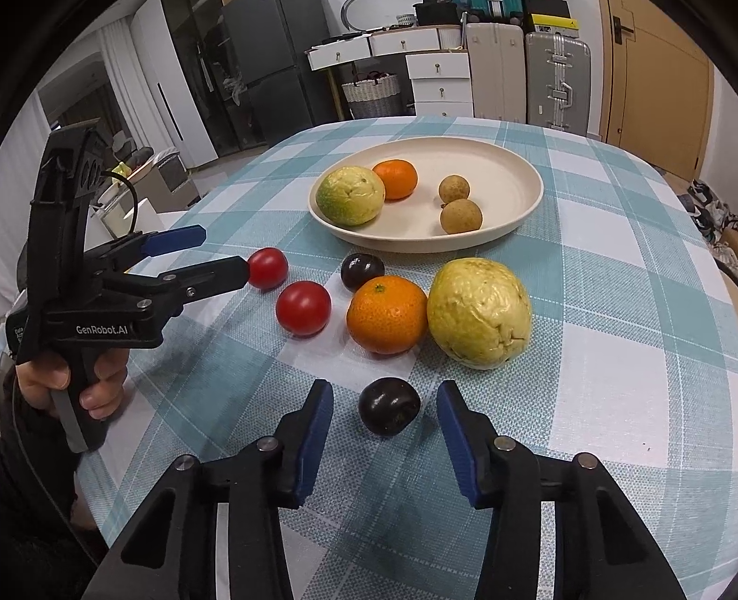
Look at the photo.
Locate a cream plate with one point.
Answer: (516,157)
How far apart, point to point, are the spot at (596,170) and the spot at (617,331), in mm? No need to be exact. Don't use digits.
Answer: Two hundred seventy-two millimetres
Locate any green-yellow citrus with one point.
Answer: (350,196)
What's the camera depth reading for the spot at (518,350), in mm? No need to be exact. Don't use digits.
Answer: One hundred fourteen millimetres
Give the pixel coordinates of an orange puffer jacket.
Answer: Not in this picture
